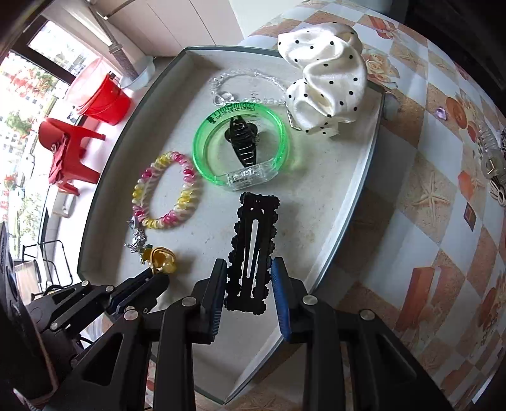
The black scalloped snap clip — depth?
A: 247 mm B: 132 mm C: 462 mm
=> B
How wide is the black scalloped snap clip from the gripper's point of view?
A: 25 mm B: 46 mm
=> A
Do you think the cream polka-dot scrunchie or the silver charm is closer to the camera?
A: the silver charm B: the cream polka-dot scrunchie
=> B
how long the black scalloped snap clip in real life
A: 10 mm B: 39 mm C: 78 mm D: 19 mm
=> C
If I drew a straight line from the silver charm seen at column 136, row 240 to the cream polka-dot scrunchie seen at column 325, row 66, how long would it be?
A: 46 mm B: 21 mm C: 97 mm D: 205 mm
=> D
